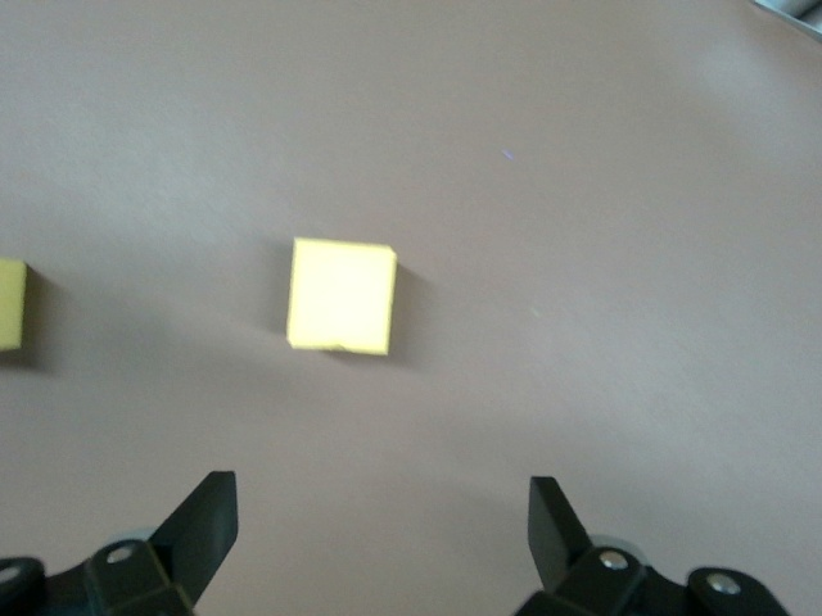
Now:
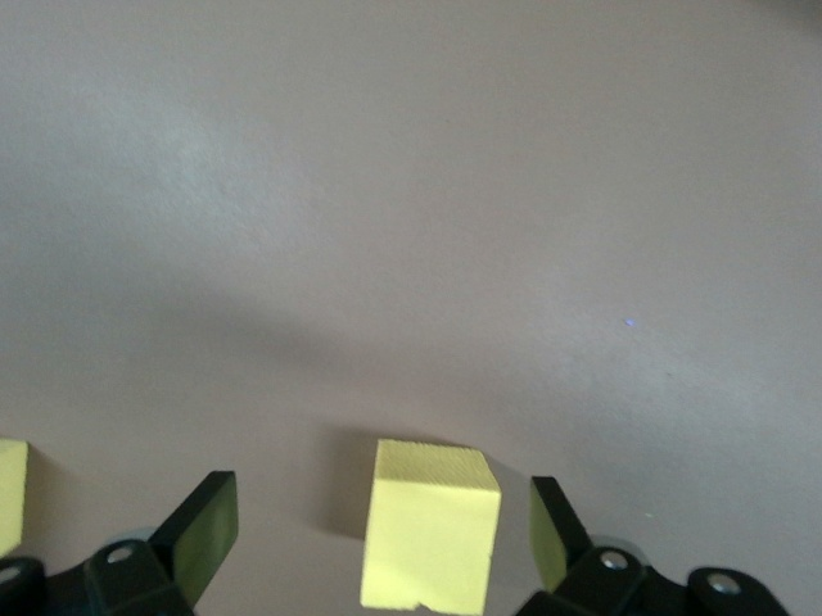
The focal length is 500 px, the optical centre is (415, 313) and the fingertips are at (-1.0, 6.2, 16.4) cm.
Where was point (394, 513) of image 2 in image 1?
[310, 269]
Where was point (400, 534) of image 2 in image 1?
[314, 283]
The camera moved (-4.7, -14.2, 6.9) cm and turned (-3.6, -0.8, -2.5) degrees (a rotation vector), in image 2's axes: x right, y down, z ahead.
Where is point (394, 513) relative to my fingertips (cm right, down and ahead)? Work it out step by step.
Match in image 1: (310, 269)
Lens distortion: small
With the camera's turn undone = (310, 269) rotated by (3.6, 0.8, 2.5) degrees = (319, 233)
Shift in y = 233 - 513 = -280 px
Pixels from centre = 233 - 313 = -80 px
Depth = (focal length * move down - pixels from centre * move ahead) / shift = (500 * (-14.2) - (-80) * 6.9) / (-280) = (-7100 - (-552)) / (-280) = -6548 / (-280) = 23.4 cm
Right of the camera: about -0.9 cm
Down from the camera: about 9.5 cm
From the fingertips = (right, down, depth) - fingertips = (-0.9, 9.5, 23.4) - (-1.0, 6.2, 16.4) = (0.1, 3.3, 7.0) cm
Between the fingers? no
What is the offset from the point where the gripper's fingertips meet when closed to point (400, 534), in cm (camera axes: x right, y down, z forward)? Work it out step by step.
Match in image 1: (314, 283)
Lens distortion: small
With the camera's turn undone = (314, 283) rotated by (3.6, 0.8, 2.5) degrees = (323, 247)
Shift in y = 247 - 534 = -287 px
Pixels from centre = 247 - 313 = -66 px
Depth = (focal length * move down - pixels from centre * move ahead) / shift = (500 * (-14.2) - (-66) * 6.9) / (-287) = (-7100 - (-455.4)) / (-287) = -6644.6 / (-287) = 23.2 cm
Right of the camera = (x - centre x) * depth / focal length = (400 - 415) * 23.2 / 500 = -0.7 cm
Down from the camera = (y - centre y) * depth / focal length = (534 - 313) * 23.2 / 500 = 10.3 cm
From the fingertips = (right, down, depth) - fingertips = (-0.7, 10.3, 23.2) - (-1.0, 6.2, 16.4) = (0.3, 4.1, 6.8) cm
Between the fingers? no
